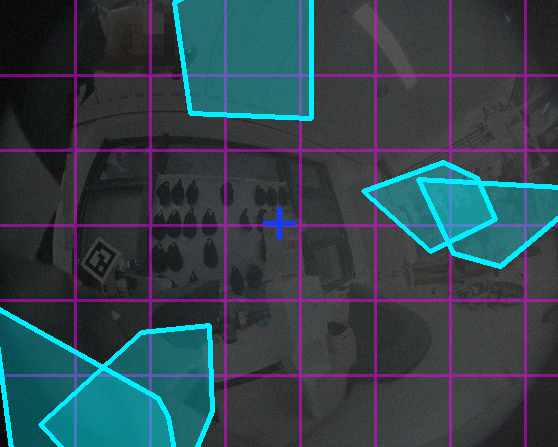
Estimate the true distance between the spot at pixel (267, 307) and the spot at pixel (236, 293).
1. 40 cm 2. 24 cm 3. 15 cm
1.
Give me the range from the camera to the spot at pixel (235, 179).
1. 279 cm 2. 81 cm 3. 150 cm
3.
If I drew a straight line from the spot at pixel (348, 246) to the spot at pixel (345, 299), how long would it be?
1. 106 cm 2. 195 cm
1.
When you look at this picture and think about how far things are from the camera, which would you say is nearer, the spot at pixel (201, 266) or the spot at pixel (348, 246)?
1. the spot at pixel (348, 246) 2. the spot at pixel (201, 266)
2.
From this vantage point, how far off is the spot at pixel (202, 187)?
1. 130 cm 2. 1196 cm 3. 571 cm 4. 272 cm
1.
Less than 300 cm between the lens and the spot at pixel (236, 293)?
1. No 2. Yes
2.
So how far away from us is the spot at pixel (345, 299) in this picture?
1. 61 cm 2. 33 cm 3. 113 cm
3.
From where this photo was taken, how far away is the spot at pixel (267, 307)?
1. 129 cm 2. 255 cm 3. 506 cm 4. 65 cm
1.
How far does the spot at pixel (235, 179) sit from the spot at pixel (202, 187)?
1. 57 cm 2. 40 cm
2.
